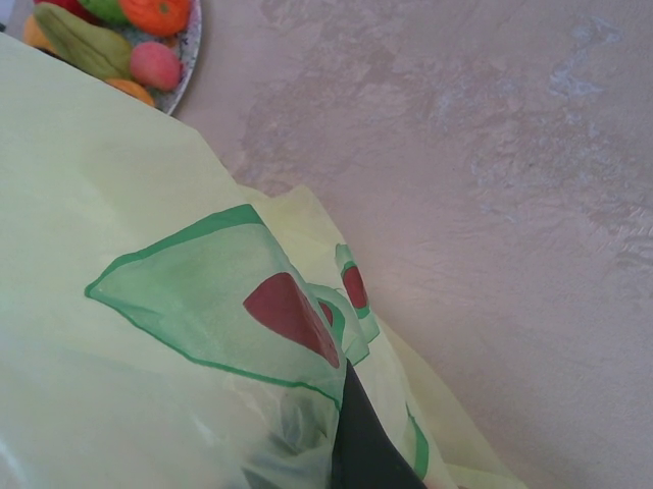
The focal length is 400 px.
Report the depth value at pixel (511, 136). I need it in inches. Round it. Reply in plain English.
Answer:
Looks like 10 inches.
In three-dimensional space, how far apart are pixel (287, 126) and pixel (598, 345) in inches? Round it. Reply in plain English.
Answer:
The distance is about 10 inches.
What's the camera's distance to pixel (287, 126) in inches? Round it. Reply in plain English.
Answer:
It's roughly 13 inches from the lens.
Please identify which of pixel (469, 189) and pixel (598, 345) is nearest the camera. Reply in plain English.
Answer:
Pixel (598, 345) is the nearer one.
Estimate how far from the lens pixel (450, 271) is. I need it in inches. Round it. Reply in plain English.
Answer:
I'd estimate 10 inches.
